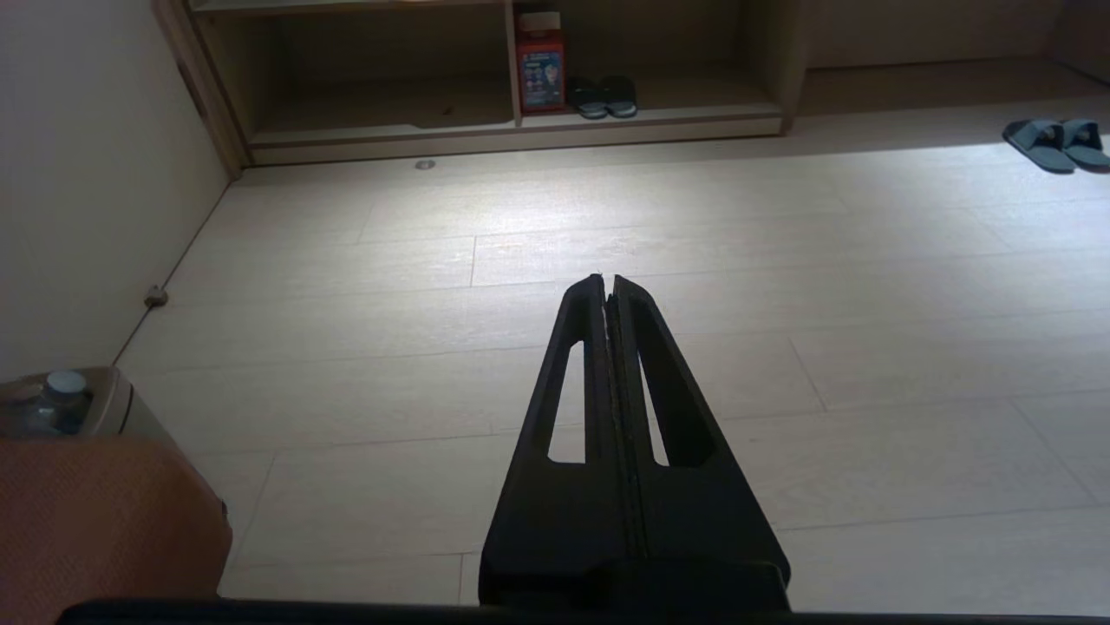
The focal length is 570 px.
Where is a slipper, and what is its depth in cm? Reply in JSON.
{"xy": [1034, 135], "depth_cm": 157.1}
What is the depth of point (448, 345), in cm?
108.8
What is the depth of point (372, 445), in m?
0.927
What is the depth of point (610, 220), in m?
1.396
